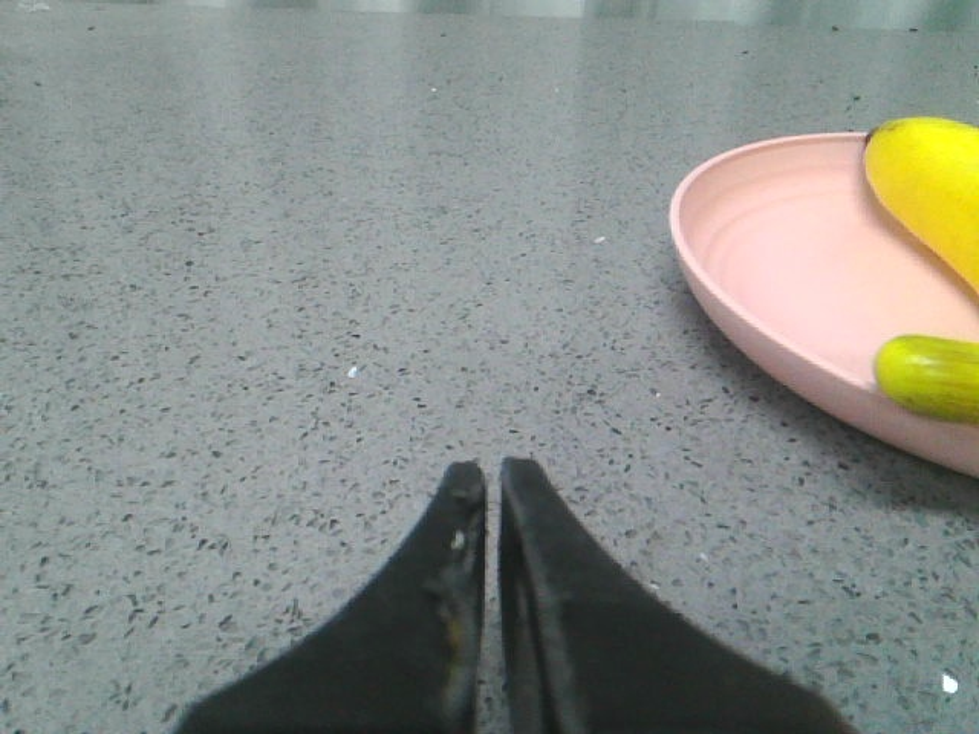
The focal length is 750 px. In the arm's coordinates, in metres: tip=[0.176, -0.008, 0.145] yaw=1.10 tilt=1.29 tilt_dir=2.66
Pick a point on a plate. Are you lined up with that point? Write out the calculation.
Plate: at (782, 260)
Going straight down, the gripper lands at: (469, 691)
Gap right in the image ≈ 0.110 m
Gap up in the image ≈ 0.163 m
Image right, in the arm's axes = (cos(yaw), sin(yaw)) = (cos(1.10), sin(1.10)) = (0.454, 0.891)
Image up, in the arm's axes = (-sin(yaw), cos(yaw)) = (-0.891, 0.454)
Move = gap right × image right + gap up × image up = 0.110 × (0.454, 0.891) + 0.163 × (-0.891, 0.454) = (-0.095, 0.172) m
New position = tip + move = (0.176, -0.008) + (-0.095, 0.172) = (0.081, 0.164) m
Length of the move = √((-0.095)² + 0.172²) = 0.196 m
Lined up (within 0.02 m)? 0.196 ≥ 0.02, so no
